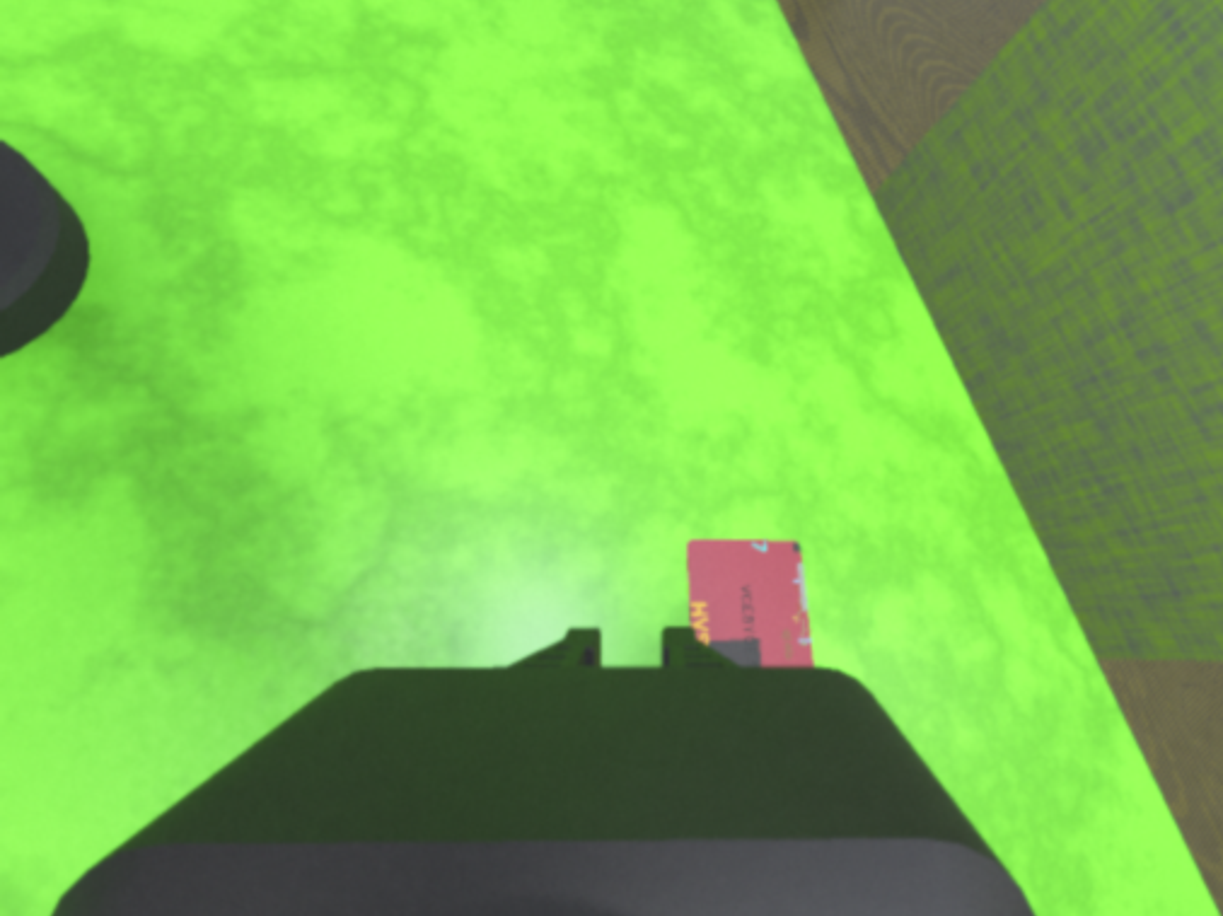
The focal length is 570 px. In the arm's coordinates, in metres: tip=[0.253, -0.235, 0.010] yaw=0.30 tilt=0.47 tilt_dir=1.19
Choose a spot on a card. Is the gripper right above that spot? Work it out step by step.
Card: at (750, 600)
Spot straight below the gripper: (586, 647)
Gap right in the image ~ 0.068 m
Gap up in the image ~ 0.019 m
Image right, in the arm's axes = (cos(yaw), sin(yaw)) = (cos(0.30), sin(0.30)) = (0.955, 0.296)
Image up, in the arm's axes = (-sin(yaw), cos(yaw)) = (-0.296, 0.955)
Move = gap right * image right + gap up * image up = 0.068 * (0.955, 0.296) + 0.019 * (-0.296, 0.955) = (0.059, 0.038) m
Goal = tip + move = (0.253, -0.235) + (0.059, 0.038) = (0.312, -0.197) m
Distance to move = sqrt(0.059**2 + 0.038**2) = 0.070 m
Lined up (within 0.02 m)? 0.070 >= 0.02, so no
